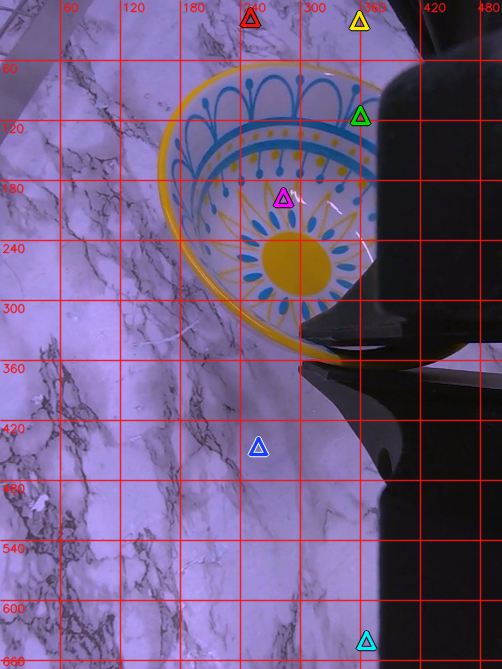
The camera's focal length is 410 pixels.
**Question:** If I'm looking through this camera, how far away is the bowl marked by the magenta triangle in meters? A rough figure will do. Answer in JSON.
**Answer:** {"answer_m": 0.18}

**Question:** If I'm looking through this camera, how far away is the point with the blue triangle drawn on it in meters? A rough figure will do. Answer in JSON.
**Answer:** {"answer_m": 0.25}

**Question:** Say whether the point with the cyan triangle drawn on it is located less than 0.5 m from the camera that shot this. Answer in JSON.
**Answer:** {"answer": true}

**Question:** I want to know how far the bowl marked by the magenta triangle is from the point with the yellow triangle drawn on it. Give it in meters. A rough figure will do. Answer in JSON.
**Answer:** {"answer_m": 0.34}

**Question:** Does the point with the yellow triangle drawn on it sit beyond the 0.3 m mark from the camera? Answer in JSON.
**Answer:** {"answer": true}

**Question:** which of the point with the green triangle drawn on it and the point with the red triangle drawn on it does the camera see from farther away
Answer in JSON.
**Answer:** {"answer": "point with the red triangle drawn on it"}

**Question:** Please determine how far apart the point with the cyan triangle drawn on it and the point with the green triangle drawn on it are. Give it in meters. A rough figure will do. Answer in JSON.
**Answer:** {"answer_m": 0.26}

